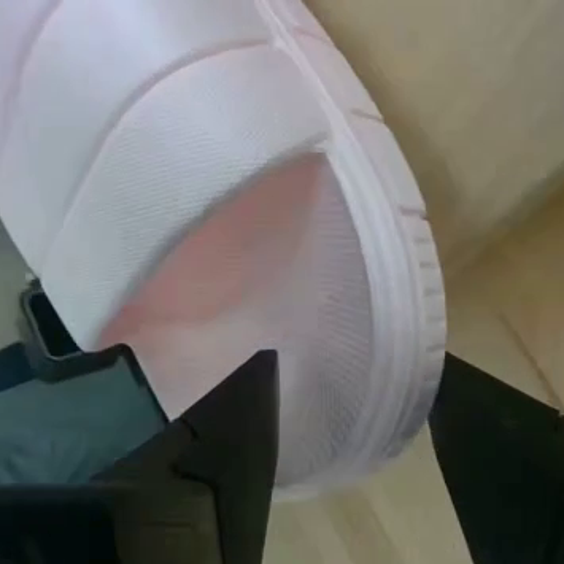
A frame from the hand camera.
> how far from the pink slide located at 170,137 are the gripper tips right now
A. 92 mm
B. 61 mm
B. 61 mm
